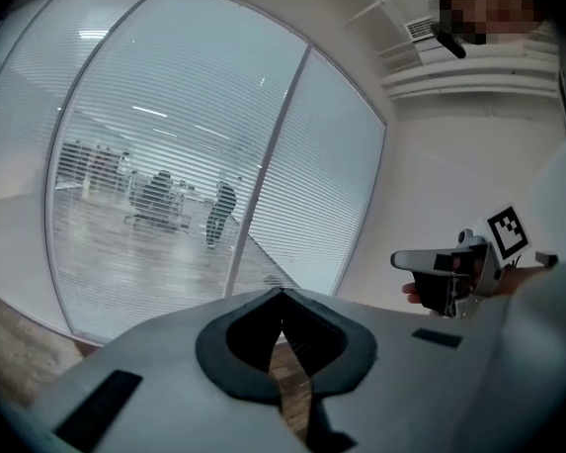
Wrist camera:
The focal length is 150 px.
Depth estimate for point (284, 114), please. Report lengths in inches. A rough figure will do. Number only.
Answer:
27
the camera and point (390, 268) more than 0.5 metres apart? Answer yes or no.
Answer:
Yes
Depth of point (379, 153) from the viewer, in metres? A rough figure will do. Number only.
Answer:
1.24
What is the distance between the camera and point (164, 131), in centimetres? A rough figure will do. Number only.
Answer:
46
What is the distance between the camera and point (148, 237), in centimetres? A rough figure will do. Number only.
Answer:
55
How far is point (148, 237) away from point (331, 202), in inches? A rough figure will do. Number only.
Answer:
44
